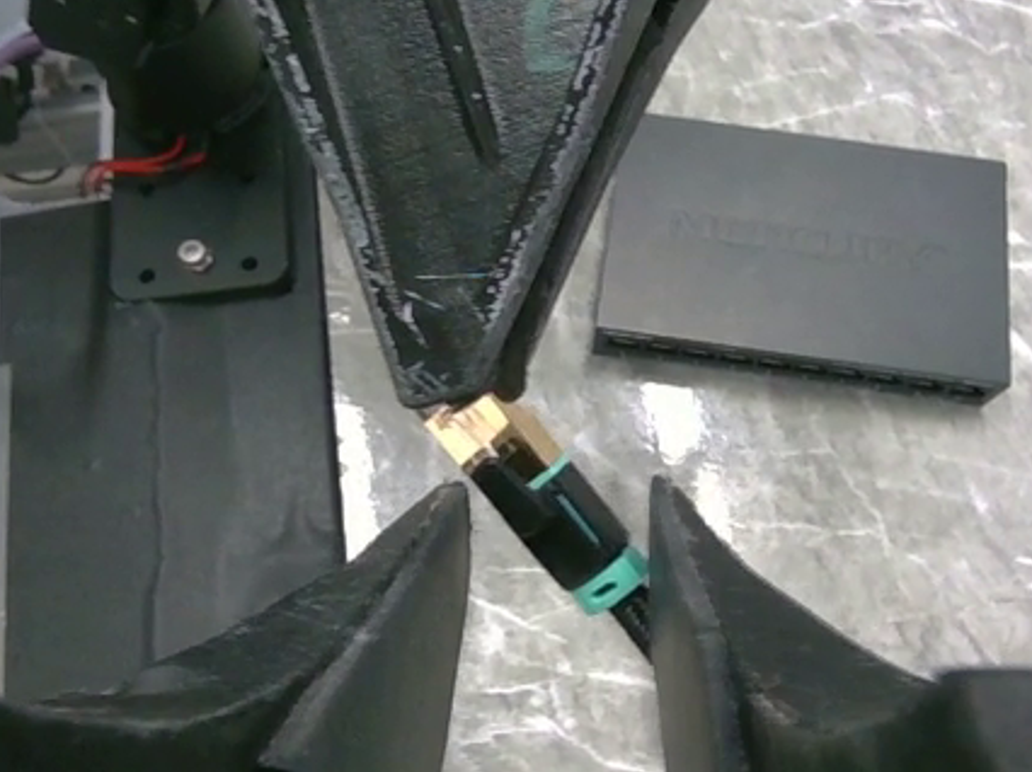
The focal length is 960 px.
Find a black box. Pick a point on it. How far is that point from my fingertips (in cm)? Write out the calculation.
Where the fingertips would meet: pixel (553, 507), depth ≈ 14.9 cm
Black box: pixel (836, 260), depth ≈ 37.3 cm
Forward = object depth - fingertip depth = 37.3 - 14.9 = 22.4 cm
Right of the fingertips ≈ 10.3 cm
Down from the fingertips ≈ -6.9 cm
Total distance = √(forward² + right² + down²) = √(22.4² + 10.3² + (-6.9)²) = 25.6 cm
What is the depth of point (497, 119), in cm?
13.1
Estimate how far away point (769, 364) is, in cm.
37.8
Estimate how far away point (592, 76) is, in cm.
12.6
